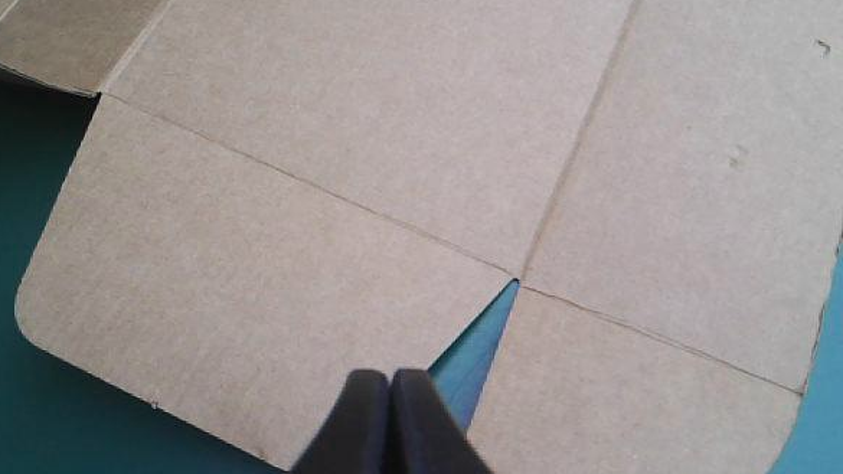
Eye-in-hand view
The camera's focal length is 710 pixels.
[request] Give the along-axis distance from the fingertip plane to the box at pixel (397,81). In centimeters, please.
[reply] about 19.7 centimetres
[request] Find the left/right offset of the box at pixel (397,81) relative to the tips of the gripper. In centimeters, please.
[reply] right by 0.5 centimetres
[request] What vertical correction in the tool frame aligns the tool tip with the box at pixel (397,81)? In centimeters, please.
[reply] up by 2.8 centimetres
